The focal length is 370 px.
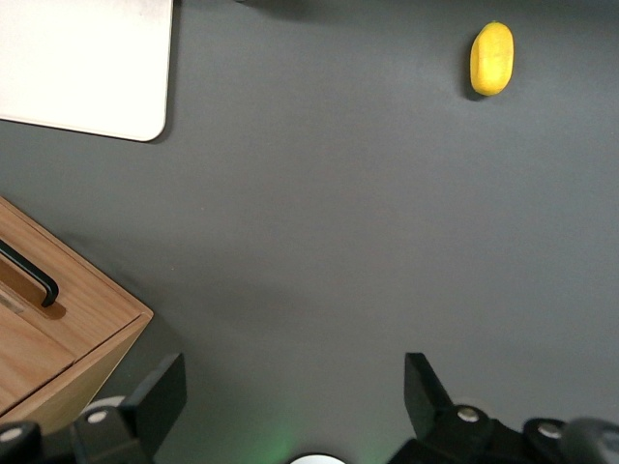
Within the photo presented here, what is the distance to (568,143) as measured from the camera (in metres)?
0.51

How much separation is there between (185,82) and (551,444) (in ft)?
1.89

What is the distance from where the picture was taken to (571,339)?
571mm

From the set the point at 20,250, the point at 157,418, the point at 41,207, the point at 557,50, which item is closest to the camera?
the point at 157,418

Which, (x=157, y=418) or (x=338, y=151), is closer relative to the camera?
(x=157, y=418)

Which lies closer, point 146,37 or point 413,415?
point 413,415

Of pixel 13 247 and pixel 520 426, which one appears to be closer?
pixel 13 247

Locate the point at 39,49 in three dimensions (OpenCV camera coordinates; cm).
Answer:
(-40.1, -26.7, 54.0)

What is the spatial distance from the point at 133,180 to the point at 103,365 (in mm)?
275

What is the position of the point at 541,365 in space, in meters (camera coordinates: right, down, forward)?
(0.358, 0.211, 0.583)

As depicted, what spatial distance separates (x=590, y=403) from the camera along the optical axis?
1.937 ft

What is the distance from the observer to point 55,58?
541 mm

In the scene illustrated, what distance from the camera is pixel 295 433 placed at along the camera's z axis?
0.64 meters

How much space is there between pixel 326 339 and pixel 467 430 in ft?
1.73

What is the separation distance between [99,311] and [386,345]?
1.426 ft

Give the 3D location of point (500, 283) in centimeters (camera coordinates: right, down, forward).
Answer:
(28.2, 7.7, 56.0)

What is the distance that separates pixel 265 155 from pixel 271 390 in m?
0.39

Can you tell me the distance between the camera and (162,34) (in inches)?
20.54

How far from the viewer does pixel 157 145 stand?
555 millimetres

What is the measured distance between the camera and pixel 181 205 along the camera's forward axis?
571 millimetres

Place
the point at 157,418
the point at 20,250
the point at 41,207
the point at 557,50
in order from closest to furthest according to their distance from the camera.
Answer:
the point at 157,418 < the point at 557,50 < the point at 20,250 < the point at 41,207

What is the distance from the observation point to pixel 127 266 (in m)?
0.60

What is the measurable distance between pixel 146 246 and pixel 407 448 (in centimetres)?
58.6
